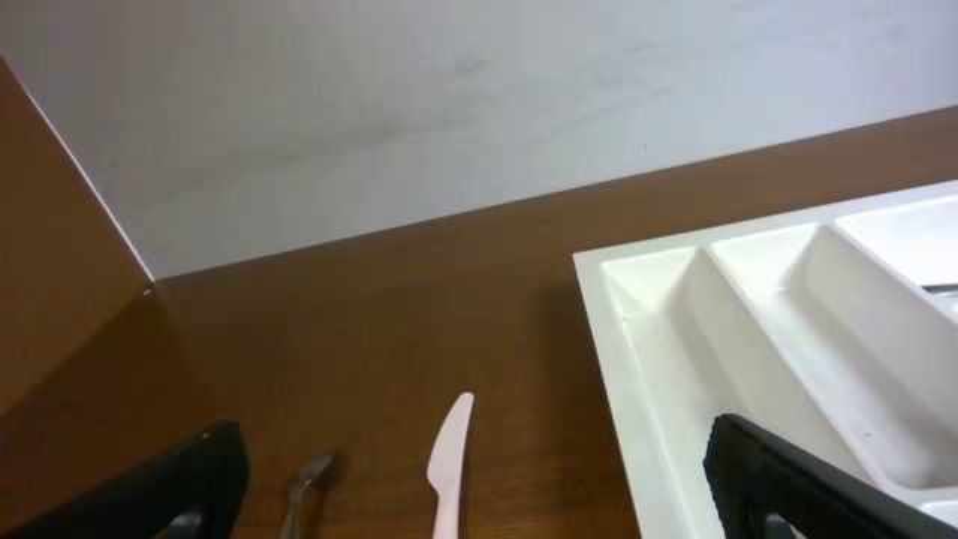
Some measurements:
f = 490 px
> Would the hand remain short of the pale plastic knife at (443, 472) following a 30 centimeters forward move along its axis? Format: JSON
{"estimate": false}
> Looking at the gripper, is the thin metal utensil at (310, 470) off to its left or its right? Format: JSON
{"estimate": "left"}
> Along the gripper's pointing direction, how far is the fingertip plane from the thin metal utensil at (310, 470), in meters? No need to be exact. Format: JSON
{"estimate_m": 0.15}
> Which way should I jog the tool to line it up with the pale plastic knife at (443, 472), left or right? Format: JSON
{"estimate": "left"}
